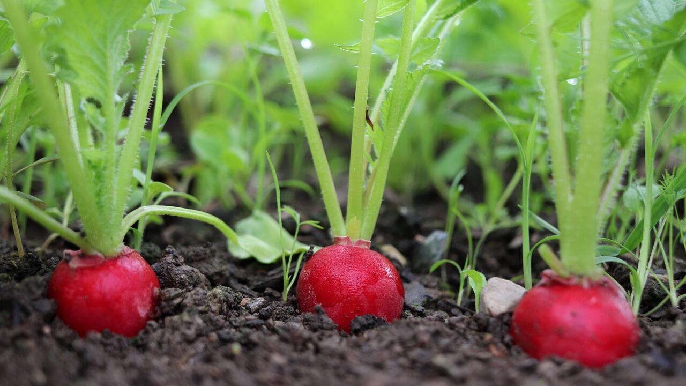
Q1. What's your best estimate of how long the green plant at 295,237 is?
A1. 4.0 cm

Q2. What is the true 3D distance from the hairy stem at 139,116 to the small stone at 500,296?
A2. 9.7 cm

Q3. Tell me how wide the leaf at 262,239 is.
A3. 1.5 cm

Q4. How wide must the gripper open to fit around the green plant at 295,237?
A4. 1.2 cm

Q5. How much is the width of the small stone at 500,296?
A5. 1.1 cm

